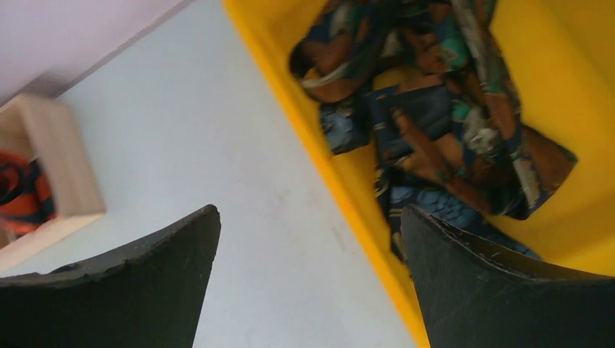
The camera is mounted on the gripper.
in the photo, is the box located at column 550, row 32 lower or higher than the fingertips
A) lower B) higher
B
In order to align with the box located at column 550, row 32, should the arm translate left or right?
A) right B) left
A
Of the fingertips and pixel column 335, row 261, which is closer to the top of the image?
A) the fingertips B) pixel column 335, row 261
A
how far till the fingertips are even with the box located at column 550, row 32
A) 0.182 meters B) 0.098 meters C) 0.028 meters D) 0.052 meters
A
